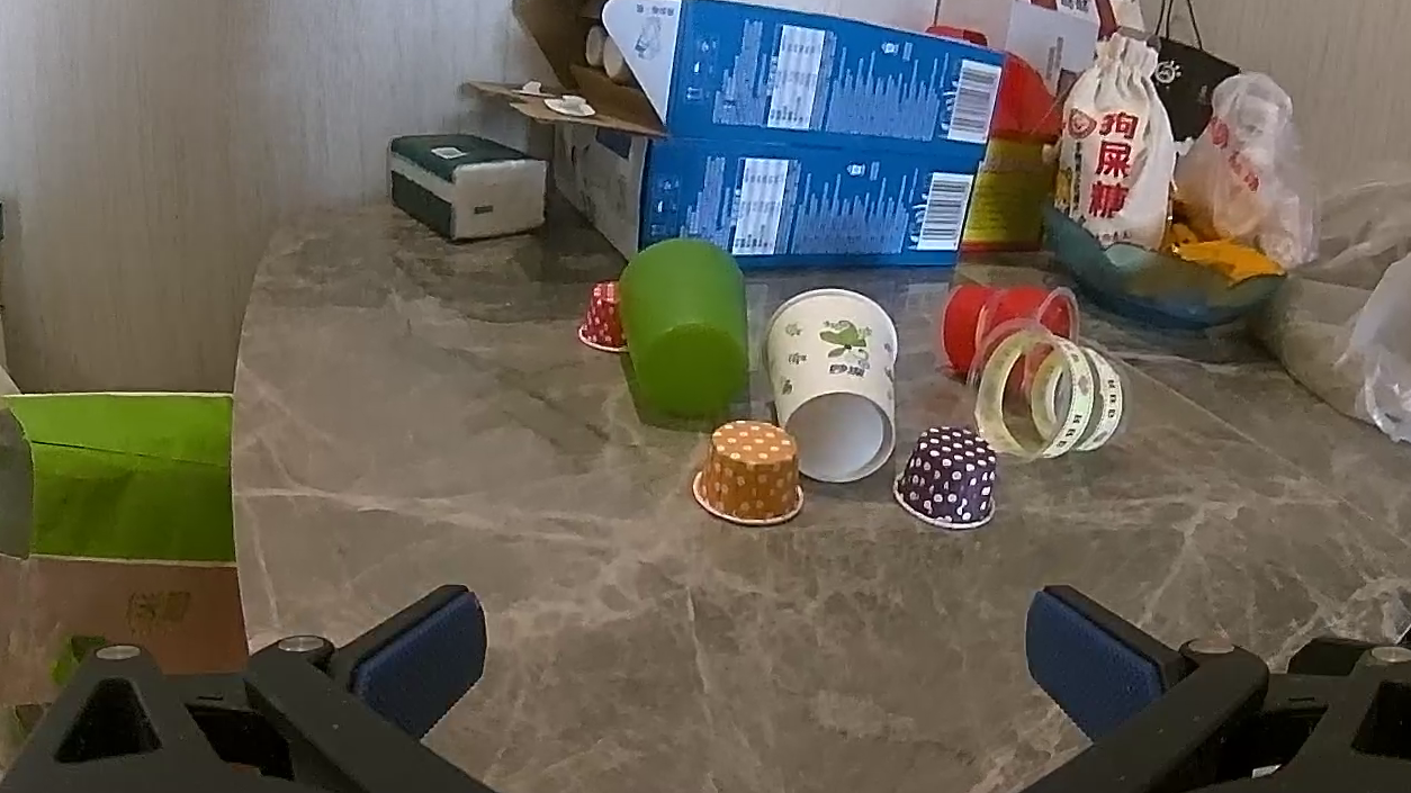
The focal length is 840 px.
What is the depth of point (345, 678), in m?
0.093
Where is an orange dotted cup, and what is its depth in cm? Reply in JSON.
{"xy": [751, 472], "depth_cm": 34.9}
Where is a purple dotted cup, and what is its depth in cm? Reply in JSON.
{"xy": [949, 478], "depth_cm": 37.3}
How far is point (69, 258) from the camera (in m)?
0.569
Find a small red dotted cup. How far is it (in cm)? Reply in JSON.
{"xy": [602, 315], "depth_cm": 48.6}
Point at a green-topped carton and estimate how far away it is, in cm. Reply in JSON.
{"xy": [101, 504], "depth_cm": 33.4}
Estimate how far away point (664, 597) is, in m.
0.307
